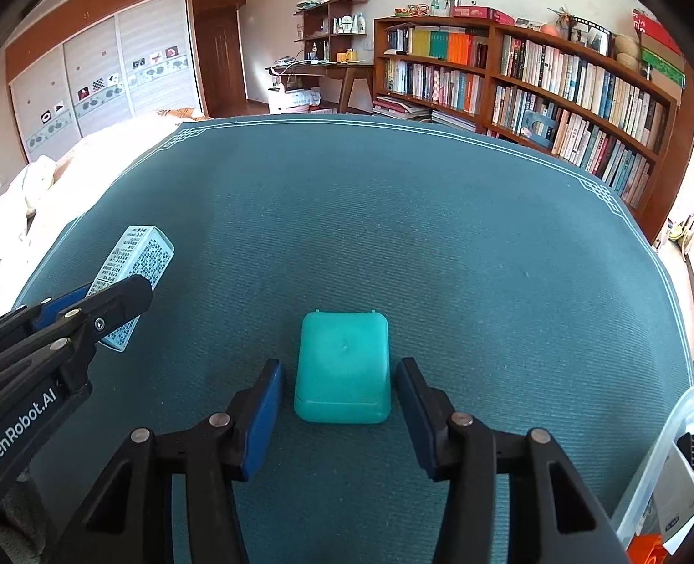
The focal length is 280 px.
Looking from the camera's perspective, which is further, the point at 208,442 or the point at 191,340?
the point at 191,340

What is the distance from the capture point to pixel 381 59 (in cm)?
130.7

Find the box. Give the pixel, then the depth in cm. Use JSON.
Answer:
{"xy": [141, 255], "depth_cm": 11.0}

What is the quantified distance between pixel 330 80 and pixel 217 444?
8.971 feet

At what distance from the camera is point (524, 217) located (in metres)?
0.200

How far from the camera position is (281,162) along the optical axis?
25.9 cm

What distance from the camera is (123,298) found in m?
0.092

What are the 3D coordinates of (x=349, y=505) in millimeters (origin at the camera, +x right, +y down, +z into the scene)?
(2, 87, 84)

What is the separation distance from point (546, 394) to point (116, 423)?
226mm

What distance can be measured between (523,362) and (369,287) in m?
0.094

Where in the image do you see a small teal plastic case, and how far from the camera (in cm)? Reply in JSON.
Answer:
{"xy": [344, 368], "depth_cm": 10.8}

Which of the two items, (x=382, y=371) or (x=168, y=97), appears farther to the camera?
(x=168, y=97)

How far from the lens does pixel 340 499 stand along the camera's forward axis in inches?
3.37

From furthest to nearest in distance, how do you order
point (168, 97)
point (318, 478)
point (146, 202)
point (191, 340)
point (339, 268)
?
point (168, 97) → point (146, 202) → point (339, 268) → point (191, 340) → point (318, 478)

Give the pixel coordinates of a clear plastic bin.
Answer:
(664, 479)

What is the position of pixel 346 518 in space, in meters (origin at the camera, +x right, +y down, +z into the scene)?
(0.001, 0.092, 0.080)

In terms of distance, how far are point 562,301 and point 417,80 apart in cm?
162.7

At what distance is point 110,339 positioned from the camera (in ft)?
0.307

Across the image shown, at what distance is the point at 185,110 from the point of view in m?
1.307

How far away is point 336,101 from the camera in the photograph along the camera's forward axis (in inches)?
83.70
